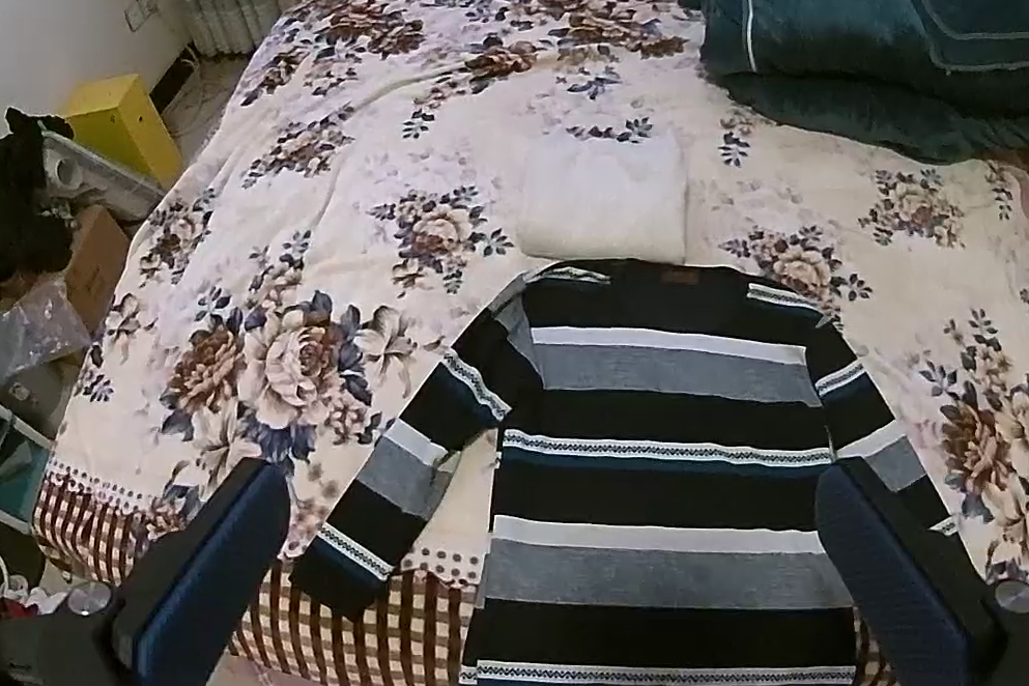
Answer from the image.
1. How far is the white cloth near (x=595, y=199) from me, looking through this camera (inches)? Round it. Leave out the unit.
38
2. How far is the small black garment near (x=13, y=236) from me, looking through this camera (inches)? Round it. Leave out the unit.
46
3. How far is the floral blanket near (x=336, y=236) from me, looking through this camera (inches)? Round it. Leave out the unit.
39
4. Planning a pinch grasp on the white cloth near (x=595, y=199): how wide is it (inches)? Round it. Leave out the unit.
10
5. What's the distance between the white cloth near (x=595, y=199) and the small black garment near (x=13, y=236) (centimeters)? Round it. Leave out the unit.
142
